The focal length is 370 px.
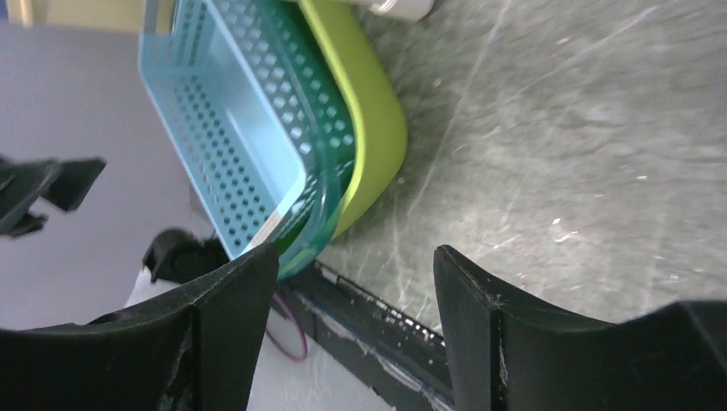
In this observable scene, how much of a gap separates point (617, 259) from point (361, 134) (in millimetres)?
182

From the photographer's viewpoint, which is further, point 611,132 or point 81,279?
point 81,279

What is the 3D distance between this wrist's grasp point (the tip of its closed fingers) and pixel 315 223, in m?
0.153

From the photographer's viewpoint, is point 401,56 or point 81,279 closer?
point 401,56

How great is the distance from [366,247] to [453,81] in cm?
19.4

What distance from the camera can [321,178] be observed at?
0.281 metres

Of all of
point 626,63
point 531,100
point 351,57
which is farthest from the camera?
point 351,57

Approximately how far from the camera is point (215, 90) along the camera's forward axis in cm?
50.5

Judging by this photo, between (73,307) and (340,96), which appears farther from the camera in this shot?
(73,307)

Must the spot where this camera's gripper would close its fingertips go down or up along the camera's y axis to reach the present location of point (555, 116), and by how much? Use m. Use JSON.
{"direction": "up", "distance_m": 0.076}

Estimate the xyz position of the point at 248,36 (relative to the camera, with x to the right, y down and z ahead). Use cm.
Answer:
(-10.0, -13.7, 30.2)

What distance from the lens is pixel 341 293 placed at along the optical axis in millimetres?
451

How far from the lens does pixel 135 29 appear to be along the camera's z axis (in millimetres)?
485

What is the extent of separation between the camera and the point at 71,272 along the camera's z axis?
700 millimetres

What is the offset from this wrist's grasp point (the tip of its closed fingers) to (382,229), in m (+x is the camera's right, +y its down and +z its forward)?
(0.019, 0.008, 0.232)

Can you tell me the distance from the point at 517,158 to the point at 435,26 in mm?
127

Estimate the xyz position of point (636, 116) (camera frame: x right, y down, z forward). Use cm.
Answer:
(15.1, -5.0, 20.9)

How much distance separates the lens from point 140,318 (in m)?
0.072

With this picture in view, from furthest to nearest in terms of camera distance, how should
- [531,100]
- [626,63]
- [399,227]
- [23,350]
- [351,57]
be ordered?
1. [399,227]
2. [351,57]
3. [531,100]
4. [626,63]
5. [23,350]

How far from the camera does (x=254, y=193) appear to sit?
465 mm

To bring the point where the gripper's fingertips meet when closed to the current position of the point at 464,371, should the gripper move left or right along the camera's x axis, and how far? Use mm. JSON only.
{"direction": "right", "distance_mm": 32}

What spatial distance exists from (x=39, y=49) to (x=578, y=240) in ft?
2.647

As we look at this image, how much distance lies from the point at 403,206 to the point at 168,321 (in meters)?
0.293

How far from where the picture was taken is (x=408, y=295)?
369mm

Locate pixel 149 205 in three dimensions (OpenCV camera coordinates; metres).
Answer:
(-0.458, 0.004, 0.766)

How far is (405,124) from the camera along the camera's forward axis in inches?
12.76

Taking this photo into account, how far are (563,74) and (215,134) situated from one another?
40.4cm
